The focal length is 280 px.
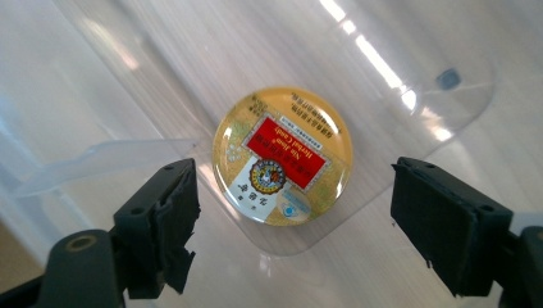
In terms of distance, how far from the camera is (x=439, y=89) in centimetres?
15.7

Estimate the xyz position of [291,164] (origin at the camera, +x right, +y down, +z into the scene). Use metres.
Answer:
(0.010, 0.005, 0.137)

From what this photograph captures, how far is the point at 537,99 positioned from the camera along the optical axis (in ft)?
0.516

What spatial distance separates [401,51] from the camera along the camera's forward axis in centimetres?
15.7

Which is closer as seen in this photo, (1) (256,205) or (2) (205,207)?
(1) (256,205)

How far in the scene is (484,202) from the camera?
2.60 inches

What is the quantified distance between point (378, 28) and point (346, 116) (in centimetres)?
5.2

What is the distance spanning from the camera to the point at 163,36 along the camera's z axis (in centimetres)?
16.2

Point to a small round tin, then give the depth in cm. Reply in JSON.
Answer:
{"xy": [283, 155], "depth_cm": 13.6}

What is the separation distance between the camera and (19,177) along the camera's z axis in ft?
0.567

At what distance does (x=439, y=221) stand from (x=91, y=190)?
0.603 ft

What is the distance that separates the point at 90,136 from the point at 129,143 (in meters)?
0.025

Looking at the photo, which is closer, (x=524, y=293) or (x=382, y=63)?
(x=524, y=293)

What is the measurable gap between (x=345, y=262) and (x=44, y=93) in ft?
0.687

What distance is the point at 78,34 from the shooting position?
165mm

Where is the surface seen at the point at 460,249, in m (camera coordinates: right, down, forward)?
(0.045, 0.023, 0.066)

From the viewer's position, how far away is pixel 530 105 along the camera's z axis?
158 millimetres

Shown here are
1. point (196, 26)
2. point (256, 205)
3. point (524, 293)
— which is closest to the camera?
point (524, 293)
